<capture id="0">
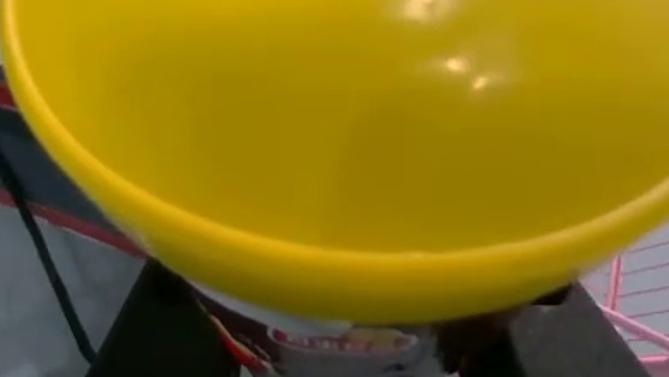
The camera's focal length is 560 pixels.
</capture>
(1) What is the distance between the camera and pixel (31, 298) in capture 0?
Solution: About 1.138 m.
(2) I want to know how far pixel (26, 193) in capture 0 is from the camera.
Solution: The camera is 1.125 m from pixel (26, 193) in capture 0.
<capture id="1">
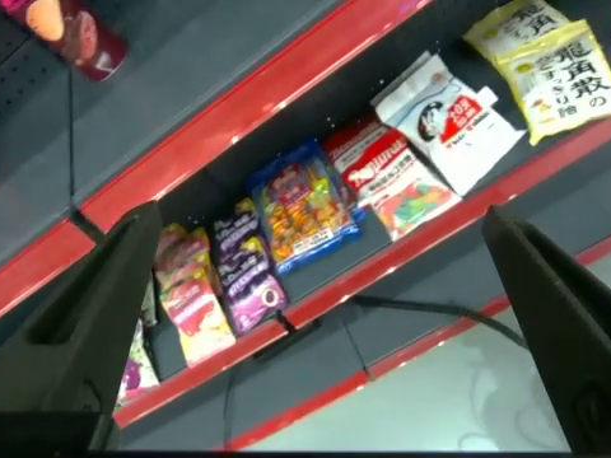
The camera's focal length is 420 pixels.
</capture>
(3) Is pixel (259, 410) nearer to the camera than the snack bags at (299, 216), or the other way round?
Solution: The snack bags at (299, 216) is closest.
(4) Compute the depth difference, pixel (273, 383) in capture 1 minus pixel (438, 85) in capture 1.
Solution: Around 0.391 m deeper.
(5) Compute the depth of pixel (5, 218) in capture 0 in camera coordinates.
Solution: Maybe 1.188 m.
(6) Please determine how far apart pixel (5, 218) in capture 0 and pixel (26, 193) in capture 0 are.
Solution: I get 0.118 m.
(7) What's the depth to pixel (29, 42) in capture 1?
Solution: About 0.554 m from the camera.
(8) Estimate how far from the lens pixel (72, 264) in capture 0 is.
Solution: I'd estimate 1.169 m.
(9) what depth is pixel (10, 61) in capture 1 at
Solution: Depth: 0.562 m.
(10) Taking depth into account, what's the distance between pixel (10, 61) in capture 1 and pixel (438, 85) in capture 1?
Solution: I'd say 0.644 m.
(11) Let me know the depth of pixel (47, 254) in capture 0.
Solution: It's 1.165 m away.
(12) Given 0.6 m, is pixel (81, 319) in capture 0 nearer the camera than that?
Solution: no
